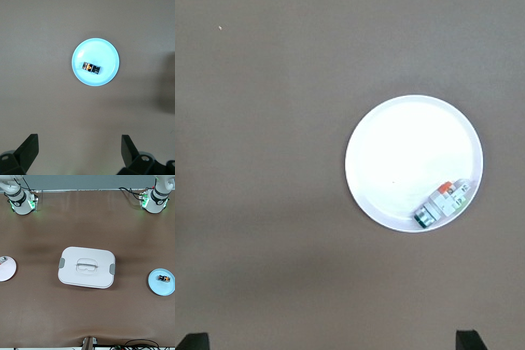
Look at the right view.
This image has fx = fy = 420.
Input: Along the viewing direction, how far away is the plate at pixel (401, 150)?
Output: Approximately 571 mm
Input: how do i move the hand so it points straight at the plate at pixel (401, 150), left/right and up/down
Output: 71 mm right, then 64 mm up
